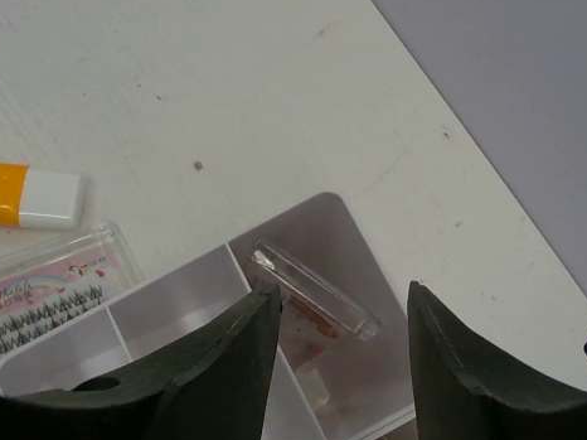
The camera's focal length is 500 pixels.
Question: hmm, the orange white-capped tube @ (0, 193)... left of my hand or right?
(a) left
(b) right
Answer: a

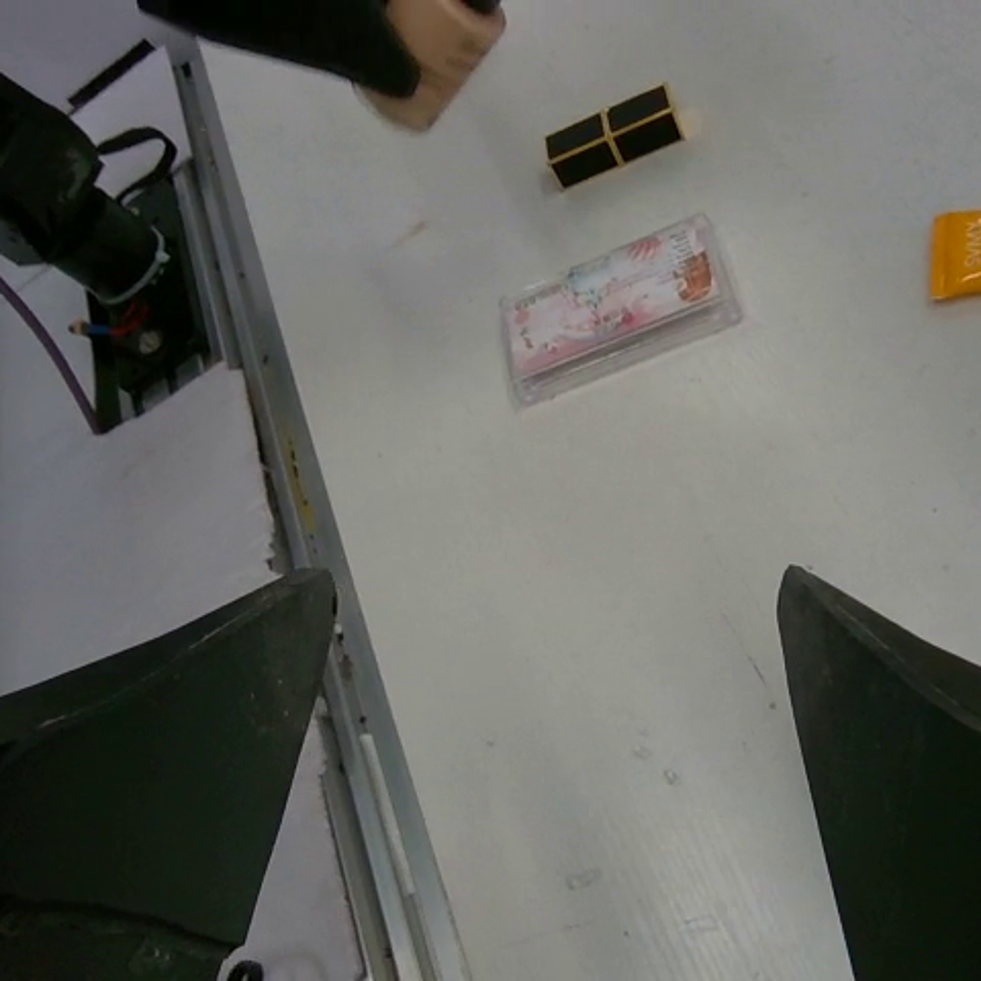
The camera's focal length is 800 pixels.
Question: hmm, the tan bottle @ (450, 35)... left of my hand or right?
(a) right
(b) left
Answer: b

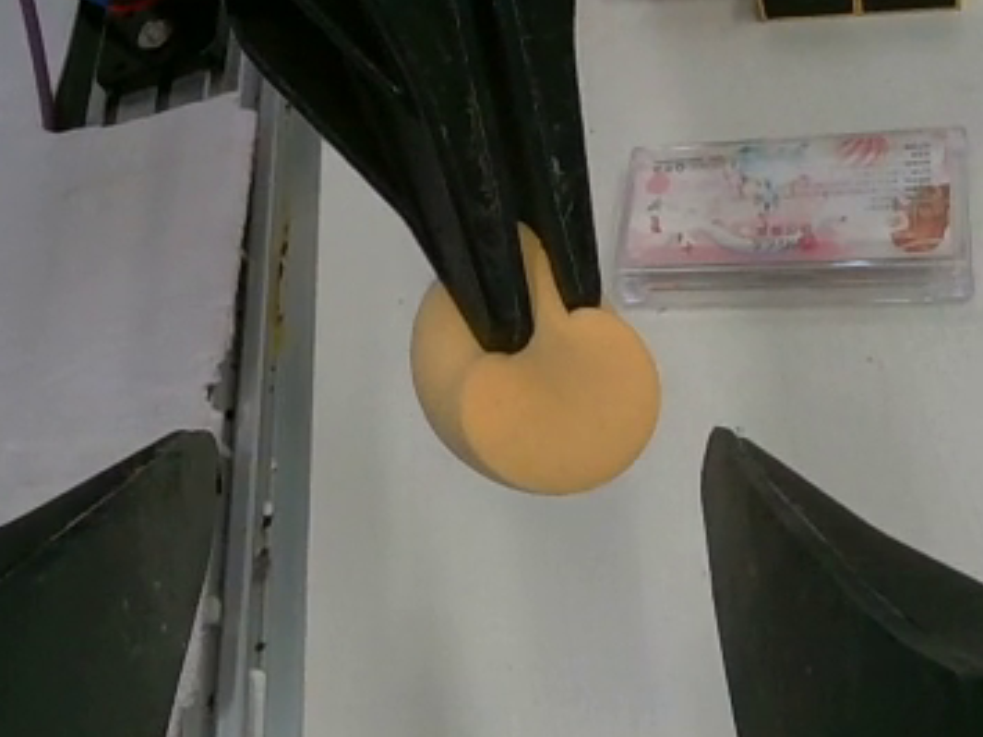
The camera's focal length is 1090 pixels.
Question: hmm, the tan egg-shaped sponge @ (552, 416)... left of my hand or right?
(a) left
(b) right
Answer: b

